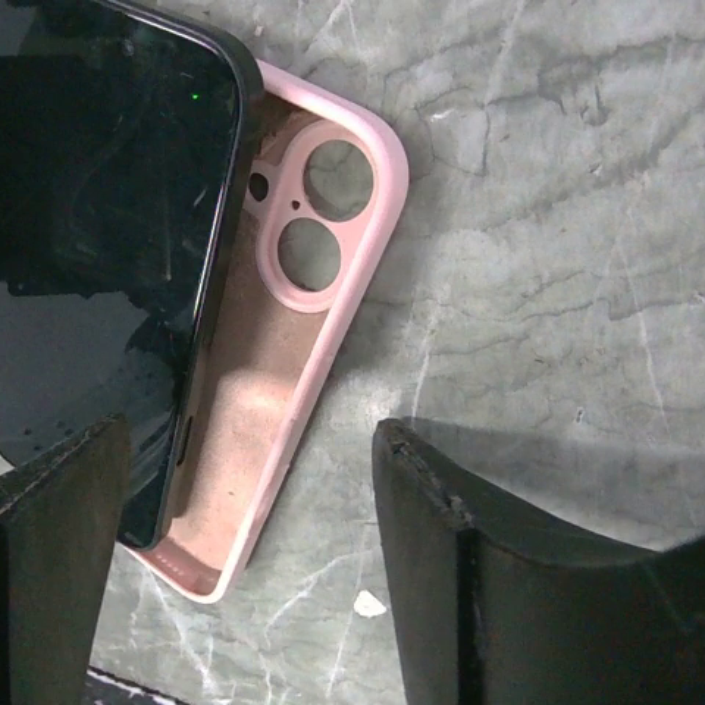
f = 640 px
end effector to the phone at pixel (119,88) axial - 3.7 centimetres
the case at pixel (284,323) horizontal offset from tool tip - Right by 0.8 centimetres
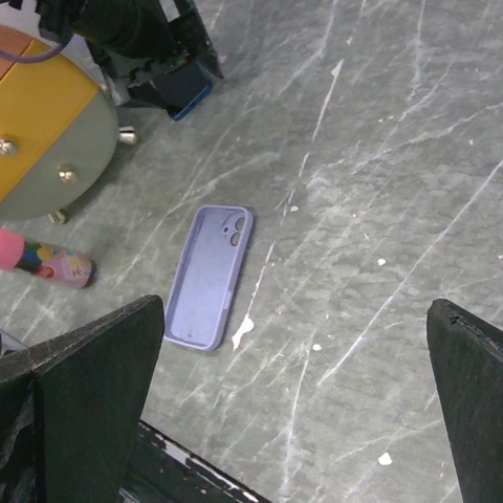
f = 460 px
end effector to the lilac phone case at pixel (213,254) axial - 23.1 centimetres
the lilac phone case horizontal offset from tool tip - Left by 10.2 centimetres
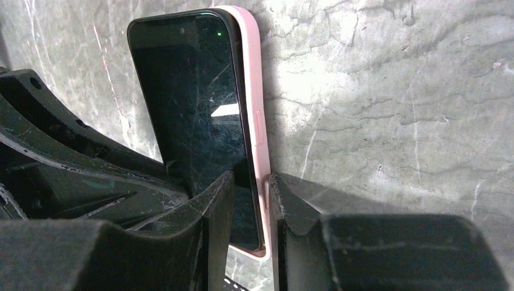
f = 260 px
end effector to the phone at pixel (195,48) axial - 3.3 centimetres
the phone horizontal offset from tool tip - Left by 2.6 centimetres
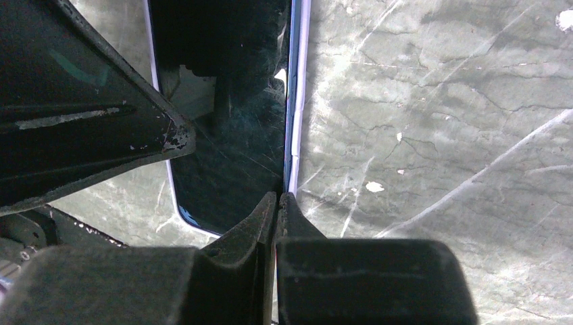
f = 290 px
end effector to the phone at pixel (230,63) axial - 4.1 centimetres
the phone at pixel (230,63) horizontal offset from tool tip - Left by 2.3 centimetres
